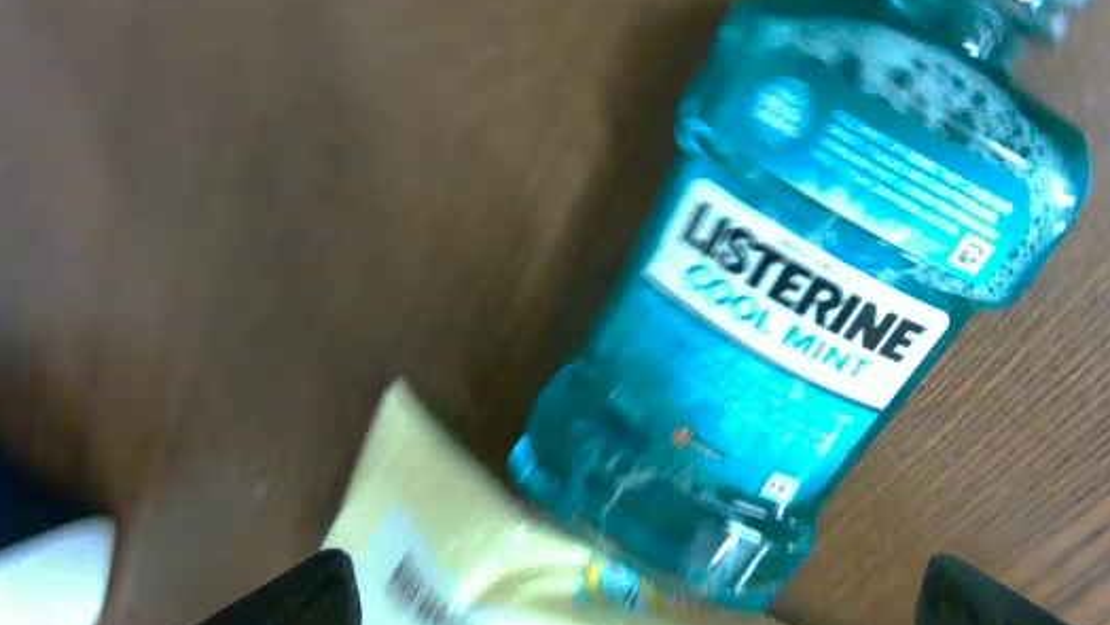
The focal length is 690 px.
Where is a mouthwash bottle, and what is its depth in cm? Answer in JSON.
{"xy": [873, 198], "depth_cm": 12.2}
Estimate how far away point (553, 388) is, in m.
0.172
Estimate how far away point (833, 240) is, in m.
0.129
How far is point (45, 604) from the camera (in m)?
0.276
